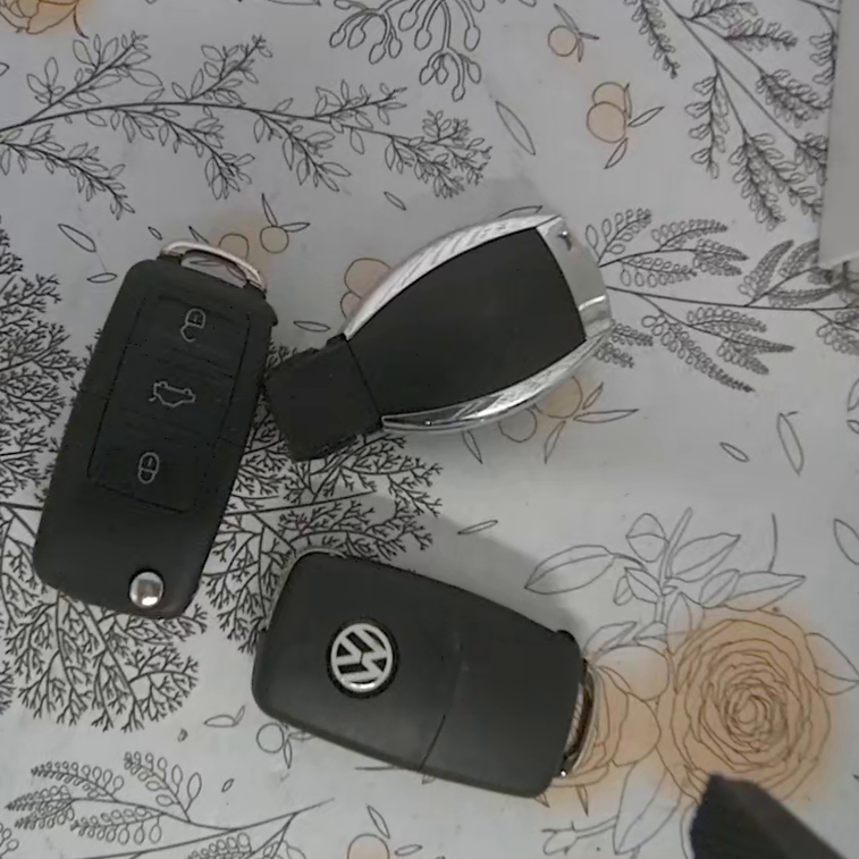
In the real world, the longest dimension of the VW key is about 66 millimeters.
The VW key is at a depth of 146 millimeters.
